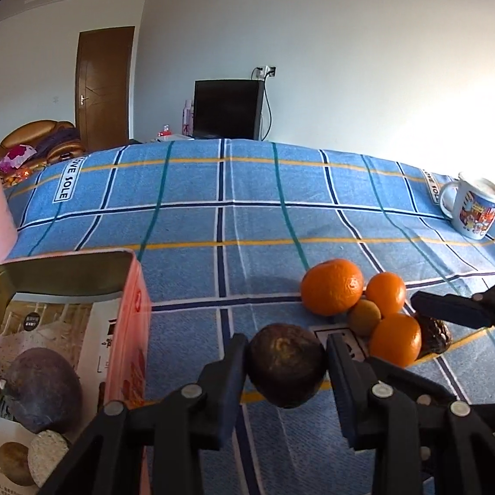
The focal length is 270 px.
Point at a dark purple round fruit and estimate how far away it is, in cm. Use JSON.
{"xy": [285, 357], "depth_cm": 10.7}
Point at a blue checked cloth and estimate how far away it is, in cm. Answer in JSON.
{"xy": [225, 225], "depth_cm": 28.1}
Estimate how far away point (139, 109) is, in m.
2.844
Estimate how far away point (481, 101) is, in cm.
69.2
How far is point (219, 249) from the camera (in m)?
0.244
